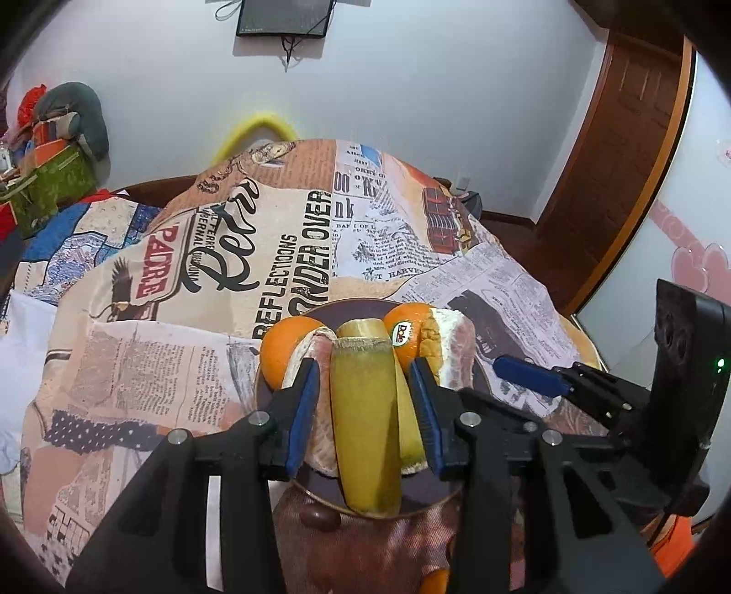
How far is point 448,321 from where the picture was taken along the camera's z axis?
0.196 metres

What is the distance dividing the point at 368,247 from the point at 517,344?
23.9cm

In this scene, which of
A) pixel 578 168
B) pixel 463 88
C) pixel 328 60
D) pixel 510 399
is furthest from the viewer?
pixel 578 168

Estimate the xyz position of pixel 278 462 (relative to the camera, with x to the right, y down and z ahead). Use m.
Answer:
(-0.024, 0.045, 0.064)

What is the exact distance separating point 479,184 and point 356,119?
992 millimetres

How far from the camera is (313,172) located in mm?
491

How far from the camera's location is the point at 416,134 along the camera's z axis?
4.488 feet

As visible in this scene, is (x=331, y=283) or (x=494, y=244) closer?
(x=331, y=283)

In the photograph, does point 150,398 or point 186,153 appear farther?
point 186,153

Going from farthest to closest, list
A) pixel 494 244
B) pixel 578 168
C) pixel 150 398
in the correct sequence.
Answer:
pixel 578 168, pixel 494 244, pixel 150 398

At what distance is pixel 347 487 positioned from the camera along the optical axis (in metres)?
0.135

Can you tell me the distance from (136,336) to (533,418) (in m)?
0.303

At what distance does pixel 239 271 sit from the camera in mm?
304

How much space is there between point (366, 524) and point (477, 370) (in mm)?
163

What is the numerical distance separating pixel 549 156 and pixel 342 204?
6.875 ft

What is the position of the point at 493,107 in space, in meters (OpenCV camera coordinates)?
(0.772, -1.140, 1.300)

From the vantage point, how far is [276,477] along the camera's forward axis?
0.210 ft

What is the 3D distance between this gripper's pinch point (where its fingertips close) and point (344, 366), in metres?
0.020

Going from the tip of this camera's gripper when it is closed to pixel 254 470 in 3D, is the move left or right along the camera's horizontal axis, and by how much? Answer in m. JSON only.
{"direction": "left", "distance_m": 0.027}

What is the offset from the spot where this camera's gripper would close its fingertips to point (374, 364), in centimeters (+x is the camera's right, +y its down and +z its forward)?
(0.5, 0.2, 1.6)

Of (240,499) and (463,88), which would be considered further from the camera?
(463,88)

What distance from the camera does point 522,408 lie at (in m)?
0.226

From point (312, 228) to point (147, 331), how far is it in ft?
0.923

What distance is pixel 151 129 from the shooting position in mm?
884

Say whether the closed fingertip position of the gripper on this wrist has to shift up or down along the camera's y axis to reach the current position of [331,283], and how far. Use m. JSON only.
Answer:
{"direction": "up", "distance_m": 0.049}

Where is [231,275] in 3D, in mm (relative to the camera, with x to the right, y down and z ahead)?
(-152, -22, 291)

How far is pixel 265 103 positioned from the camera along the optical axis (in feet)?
3.397
